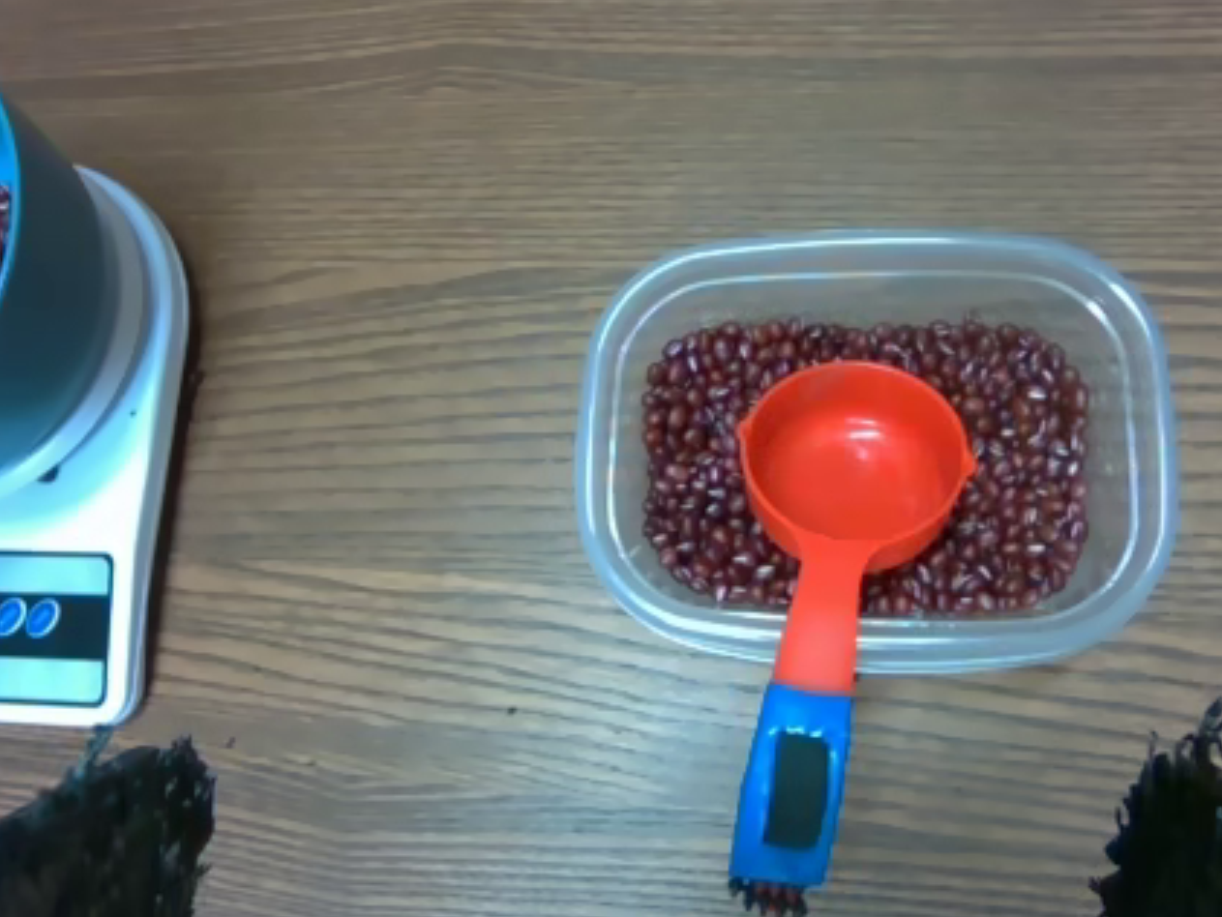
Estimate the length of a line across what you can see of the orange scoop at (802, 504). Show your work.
Physical span ≈ 5.5 cm
Edges: (744, 471), (906, 562)
Span in the image = √((906 - 744)² + (562 - 471)²) = 186 px
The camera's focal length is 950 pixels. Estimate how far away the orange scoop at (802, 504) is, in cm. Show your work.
Distance from the camera = focal length · physical span / span in the image = 950 · 5.5 / 186 = 28.1 cm
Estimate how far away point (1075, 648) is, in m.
0.241
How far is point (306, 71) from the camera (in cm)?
40.9
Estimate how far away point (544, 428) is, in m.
0.354
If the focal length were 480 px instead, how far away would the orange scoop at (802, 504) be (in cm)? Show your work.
Distance from the camera = focal length · physical span / span in the image = 480 · 5.5 / 186 = 14.2 cm
